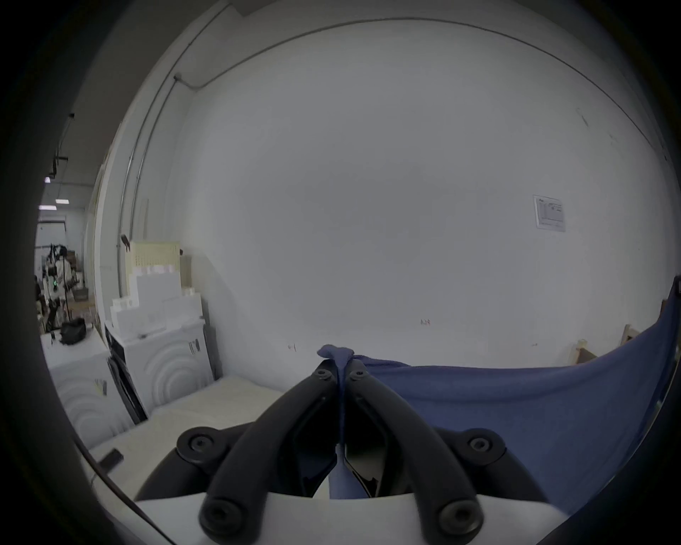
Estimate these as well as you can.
**Question:** Say the depth of point 208,237.
Options: 226.6 cm | 113.9 cm | 896.2 cm | 450.6 cm
**Answer:** 113.9 cm

**Question:** Note to self: check how much farther point 226,352 is from the camera than point 420,303.
Options: 75.6 cm | 35.9 cm
**Answer:** 35.9 cm

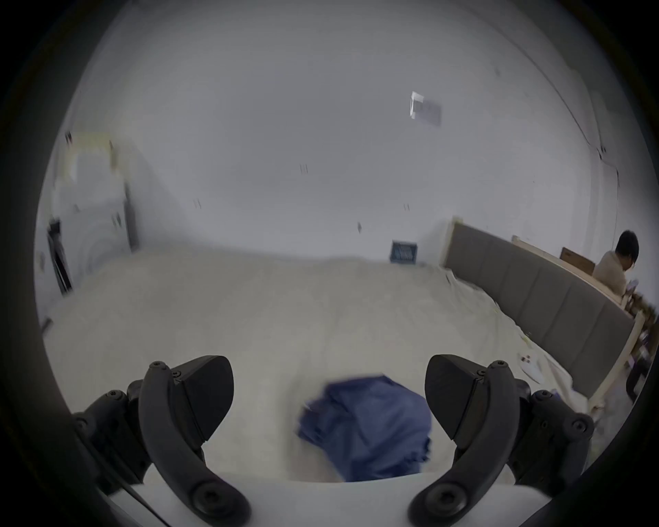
**Question:** Say the depth of point 290,305.
Options: 60.7 cm | 132.8 cm | 41.0 cm | 89.8 cm
**Answer:** 60.7 cm

**Question:** Note to self: check how much farther point 311,346 is from the camera than point 270,373.
Options: 45.3 cm | 4.4 cm | 20.8 cm | 9.5 cm
**Answer:** 9.5 cm

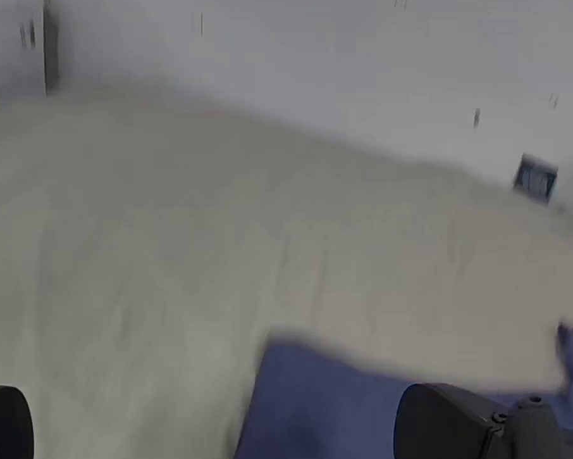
**Question:** Say the depth of point 258,121.
Options: 26.3 cm | 118.9 cm | 55.9 cm | 252.9 cm
**Answer:** 118.9 cm

**Question:** Note to self: check how much farther point 322,152 is from the camera than point 265,278.
Options: 202.8 cm | 53.3 cm | 104.0 cm | 395.7 cm
**Answer:** 53.3 cm

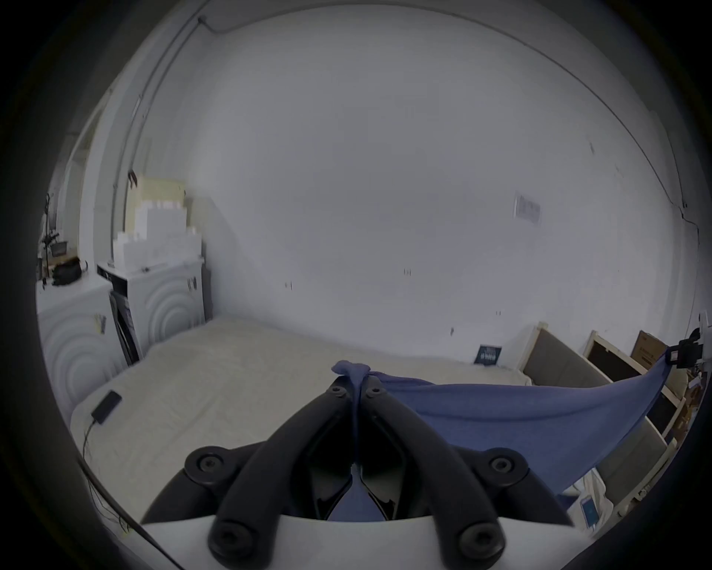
**Question:** Say the depth of point 359,273.
Options: 61.5 cm | 111.5 cm
**Answer:** 111.5 cm

**Question:** Note to self: check how much farther point 233,301 is from the camera than point 398,273.
Options: 8.8 cm | 17.4 cm
**Answer:** 17.4 cm

